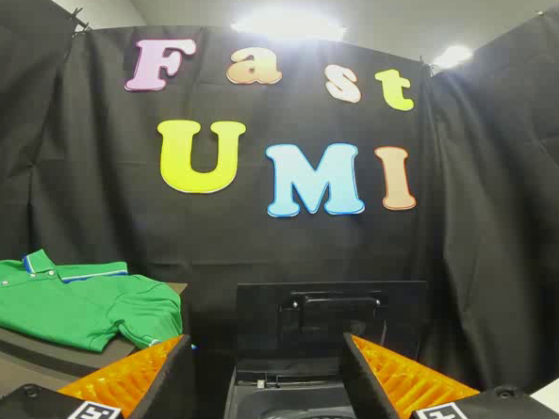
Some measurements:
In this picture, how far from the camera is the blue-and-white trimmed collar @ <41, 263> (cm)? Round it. 37
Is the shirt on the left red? No, the shirt is green.
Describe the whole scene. A black cloth backdrop hangs behind the scene, with colorful cut-out letters spelling "Fast UMI" on it. A green shirt with blue and white trim lies on a surface at the left, and a black object with a handle sits in the middle. Two gripper fingers with orange ribbed pads reach in from the bottom.
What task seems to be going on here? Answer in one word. Demonstration
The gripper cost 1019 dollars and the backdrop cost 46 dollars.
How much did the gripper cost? The gripper cost 1019 dollars.
